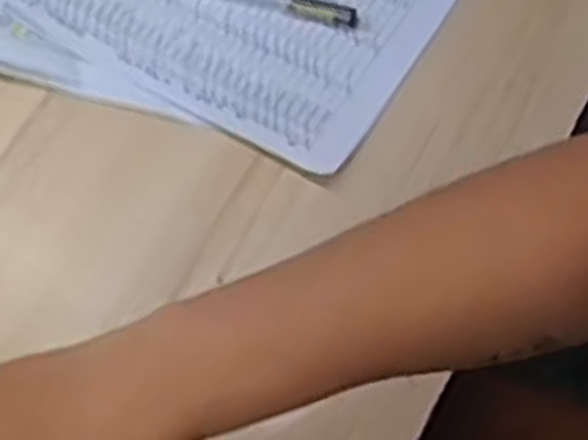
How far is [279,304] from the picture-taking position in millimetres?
411

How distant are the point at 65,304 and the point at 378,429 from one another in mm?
176

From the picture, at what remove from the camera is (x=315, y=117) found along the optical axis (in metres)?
0.597

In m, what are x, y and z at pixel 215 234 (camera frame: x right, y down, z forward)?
(-0.041, 0.007, 0.577)

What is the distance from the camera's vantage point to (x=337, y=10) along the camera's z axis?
62.6cm

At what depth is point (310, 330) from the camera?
408 millimetres

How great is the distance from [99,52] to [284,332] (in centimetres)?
27.6

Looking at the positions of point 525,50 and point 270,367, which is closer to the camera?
point 270,367

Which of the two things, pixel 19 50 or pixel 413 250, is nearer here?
pixel 413 250

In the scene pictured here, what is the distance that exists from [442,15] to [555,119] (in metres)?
0.091

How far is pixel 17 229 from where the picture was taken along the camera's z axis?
57.7 cm

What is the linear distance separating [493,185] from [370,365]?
3.30 inches

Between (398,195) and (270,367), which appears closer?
(270,367)

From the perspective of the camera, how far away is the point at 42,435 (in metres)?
0.398

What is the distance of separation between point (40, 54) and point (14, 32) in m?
0.021

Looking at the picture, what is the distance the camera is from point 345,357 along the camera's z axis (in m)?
0.412

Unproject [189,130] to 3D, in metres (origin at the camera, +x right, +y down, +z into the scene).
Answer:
(-0.058, -0.050, 0.600)

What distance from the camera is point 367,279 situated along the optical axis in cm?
40.7

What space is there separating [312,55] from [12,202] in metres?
0.183

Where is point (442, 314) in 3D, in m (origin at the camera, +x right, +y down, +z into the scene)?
(0.056, 0.035, 0.409)

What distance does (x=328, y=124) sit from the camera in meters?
0.594
